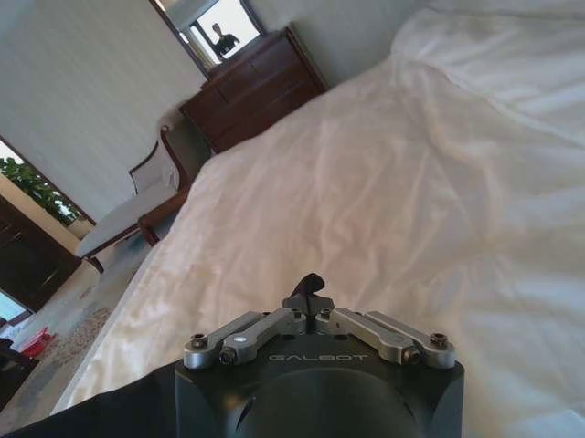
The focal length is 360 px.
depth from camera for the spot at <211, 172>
155 cm

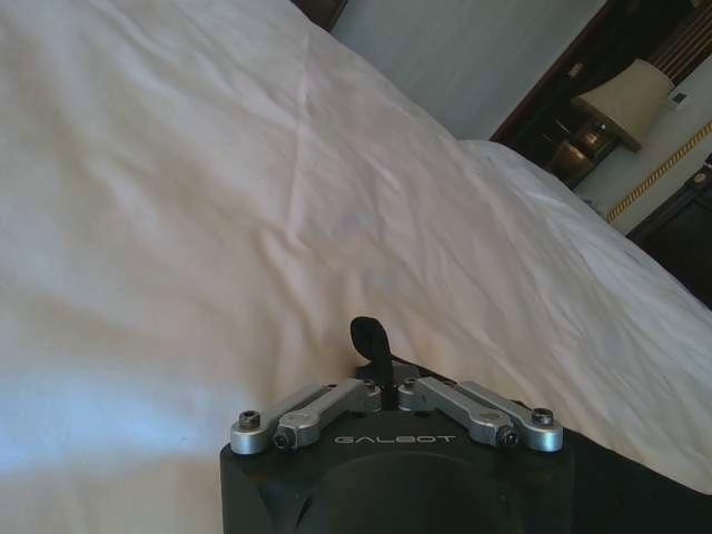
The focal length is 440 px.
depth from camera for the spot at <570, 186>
249 cm

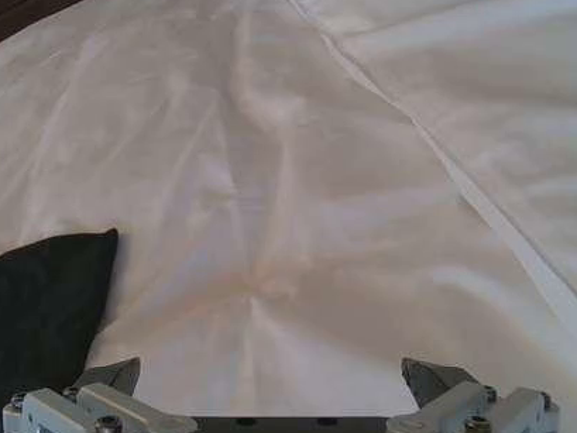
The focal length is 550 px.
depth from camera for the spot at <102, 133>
68 cm

